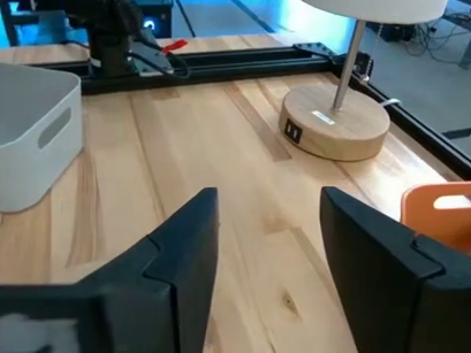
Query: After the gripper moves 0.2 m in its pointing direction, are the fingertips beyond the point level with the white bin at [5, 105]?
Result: nope
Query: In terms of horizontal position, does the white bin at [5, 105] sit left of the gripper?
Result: yep
